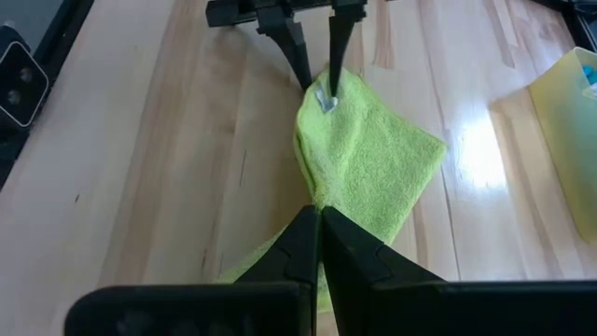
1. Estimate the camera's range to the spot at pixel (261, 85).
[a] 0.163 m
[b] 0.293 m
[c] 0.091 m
b
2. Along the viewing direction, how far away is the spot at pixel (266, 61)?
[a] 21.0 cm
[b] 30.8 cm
b
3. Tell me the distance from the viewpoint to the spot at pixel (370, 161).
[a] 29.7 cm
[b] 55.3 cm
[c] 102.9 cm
a
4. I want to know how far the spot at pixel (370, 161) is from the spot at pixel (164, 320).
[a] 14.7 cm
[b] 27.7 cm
b
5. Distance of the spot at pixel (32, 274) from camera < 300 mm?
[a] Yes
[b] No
a
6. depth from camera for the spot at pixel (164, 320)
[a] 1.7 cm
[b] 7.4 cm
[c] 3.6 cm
c
